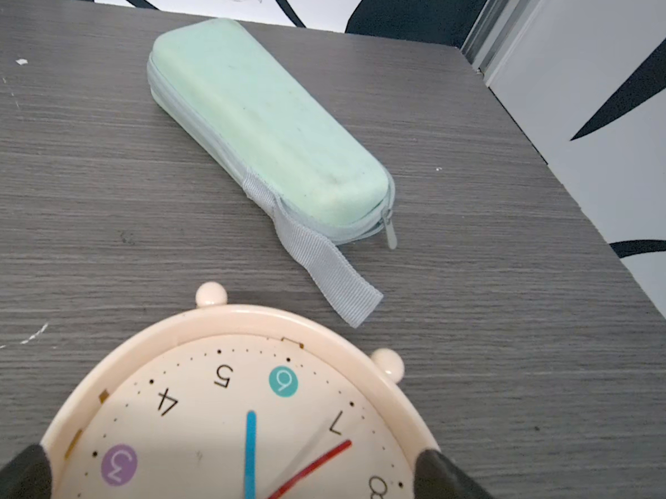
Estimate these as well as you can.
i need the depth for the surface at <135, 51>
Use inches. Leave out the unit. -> 11.2
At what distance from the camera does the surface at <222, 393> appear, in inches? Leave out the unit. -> 4.9
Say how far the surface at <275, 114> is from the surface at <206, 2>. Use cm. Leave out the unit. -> 25.2
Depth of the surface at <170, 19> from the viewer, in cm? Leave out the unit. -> 33.4
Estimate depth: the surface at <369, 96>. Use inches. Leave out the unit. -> 13.4
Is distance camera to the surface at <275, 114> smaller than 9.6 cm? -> No.
